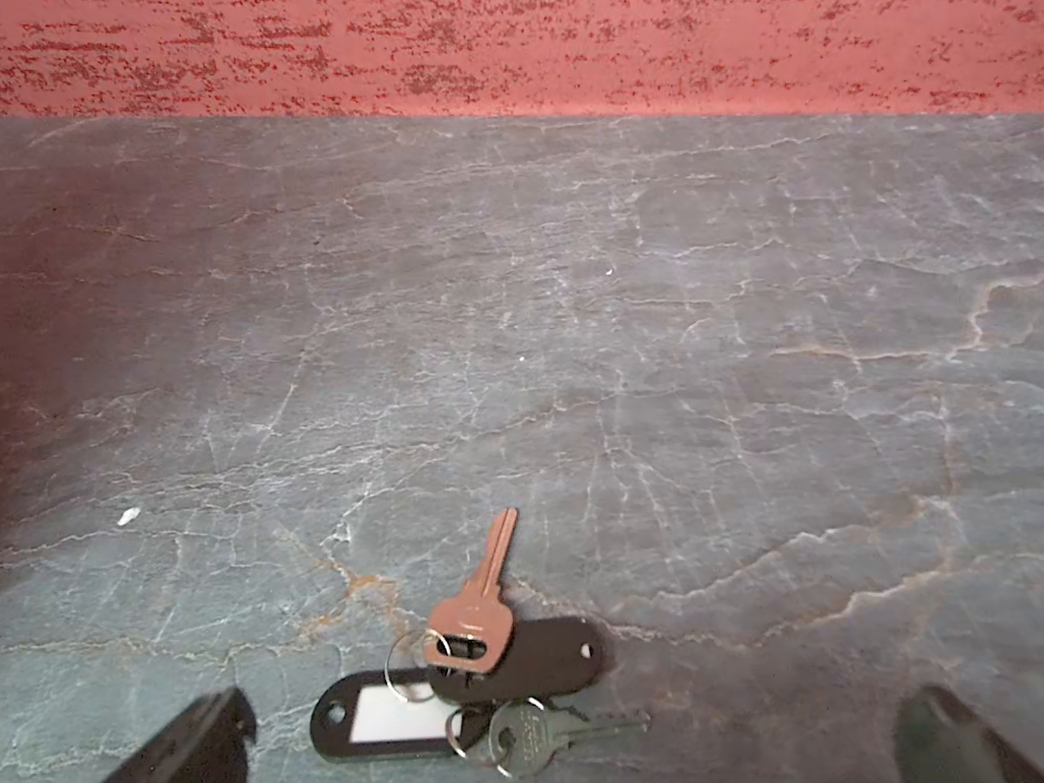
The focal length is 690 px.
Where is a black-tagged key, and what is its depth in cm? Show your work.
Pixel: (365, 722)
Edges: (310, 717), (489, 709)
Span in pixels = √((489 − 310)² + (717 − 709)²) = 179 px
Actual span ≈ 4.9 cm
Depth = focal length × actual span ÷ span in pixels = 690 × 4.9 ÷ 179 = 18.9 cm
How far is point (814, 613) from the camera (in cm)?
19.8
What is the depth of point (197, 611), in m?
0.213
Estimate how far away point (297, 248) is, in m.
0.345
